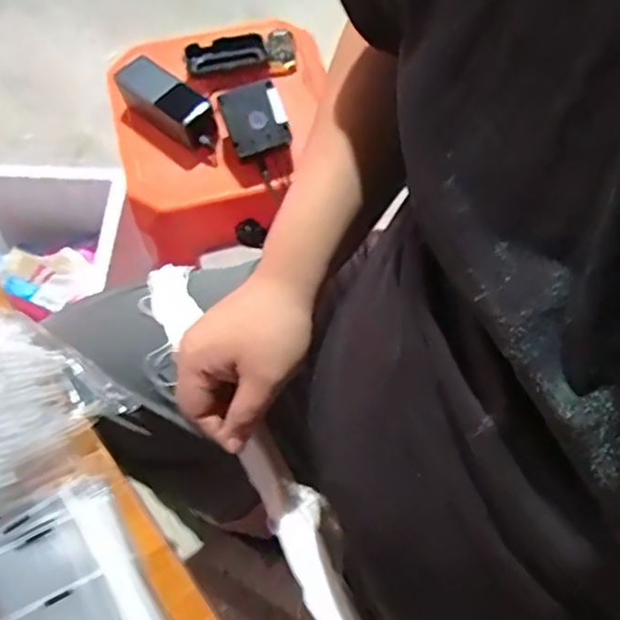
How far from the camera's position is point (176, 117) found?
0.803 metres

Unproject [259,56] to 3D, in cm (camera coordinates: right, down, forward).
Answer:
(-6.3, -33.9, 87.3)

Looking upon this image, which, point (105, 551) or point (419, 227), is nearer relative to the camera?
point (419, 227)

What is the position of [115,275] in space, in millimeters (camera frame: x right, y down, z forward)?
(-330, -57, 1128)

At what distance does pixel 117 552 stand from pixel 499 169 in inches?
11.81

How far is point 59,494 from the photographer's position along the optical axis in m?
0.380

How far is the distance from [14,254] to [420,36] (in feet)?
3.647

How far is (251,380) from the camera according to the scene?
444 mm

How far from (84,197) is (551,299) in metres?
1.087

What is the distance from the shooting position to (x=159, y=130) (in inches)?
31.69

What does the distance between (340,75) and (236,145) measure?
305 mm

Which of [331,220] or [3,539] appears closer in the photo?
[3,539]

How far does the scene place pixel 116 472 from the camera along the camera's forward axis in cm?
39.7

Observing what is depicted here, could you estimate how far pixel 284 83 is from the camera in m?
0.863

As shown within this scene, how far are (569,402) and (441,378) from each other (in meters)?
0.084

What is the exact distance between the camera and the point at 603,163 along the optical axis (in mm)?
226

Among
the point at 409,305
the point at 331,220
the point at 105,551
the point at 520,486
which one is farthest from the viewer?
the point at 331,220

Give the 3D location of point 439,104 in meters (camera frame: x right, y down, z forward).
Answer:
(0.061, -0.094, 0.288)

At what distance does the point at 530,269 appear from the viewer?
0.254m

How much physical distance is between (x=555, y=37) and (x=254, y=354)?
282 mm

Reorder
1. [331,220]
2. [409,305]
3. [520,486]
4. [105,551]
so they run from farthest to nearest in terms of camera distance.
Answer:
[331,220], [105,551], [409,305], [520,486]

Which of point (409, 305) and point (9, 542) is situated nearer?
point (409, 305)

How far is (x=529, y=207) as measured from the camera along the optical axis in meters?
0.258
